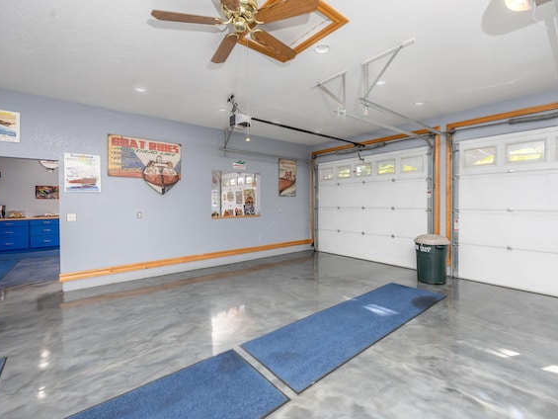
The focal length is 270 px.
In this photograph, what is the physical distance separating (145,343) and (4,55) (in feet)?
11.8

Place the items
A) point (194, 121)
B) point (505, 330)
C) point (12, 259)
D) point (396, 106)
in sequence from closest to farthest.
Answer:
1. point (505, 330)
2. point (396, 106)
3. point (194, 121)
4. point (12, 259)

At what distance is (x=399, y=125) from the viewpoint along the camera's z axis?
5808 millimetres

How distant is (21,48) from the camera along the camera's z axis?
302cm

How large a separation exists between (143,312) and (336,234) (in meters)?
5.15

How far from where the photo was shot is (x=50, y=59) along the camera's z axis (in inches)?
128

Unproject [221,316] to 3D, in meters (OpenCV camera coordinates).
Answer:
(-0.74, 1.40, 3.51)

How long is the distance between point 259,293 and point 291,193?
383 centimetres

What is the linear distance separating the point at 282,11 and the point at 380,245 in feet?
18.0

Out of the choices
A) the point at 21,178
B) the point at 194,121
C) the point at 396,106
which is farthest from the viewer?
the point at 21,178

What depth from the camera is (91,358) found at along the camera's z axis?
2647 millimetres

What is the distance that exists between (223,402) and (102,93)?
15.0 feet

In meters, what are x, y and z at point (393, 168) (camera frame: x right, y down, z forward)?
(2.68, -0.95, 6.10)

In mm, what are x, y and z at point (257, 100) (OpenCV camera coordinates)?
(-356, -1846, 4538)

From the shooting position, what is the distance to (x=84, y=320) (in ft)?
11.4

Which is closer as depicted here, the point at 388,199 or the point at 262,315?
the point at 262,315

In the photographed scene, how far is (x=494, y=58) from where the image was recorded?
3.10 meters

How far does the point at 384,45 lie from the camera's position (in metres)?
2.88

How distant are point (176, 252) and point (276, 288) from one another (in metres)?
2.42

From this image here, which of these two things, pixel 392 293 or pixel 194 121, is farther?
pixel 194 121

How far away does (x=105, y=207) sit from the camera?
4.99 m

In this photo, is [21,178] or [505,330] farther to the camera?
[21,178]

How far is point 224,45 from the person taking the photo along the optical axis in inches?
94.2
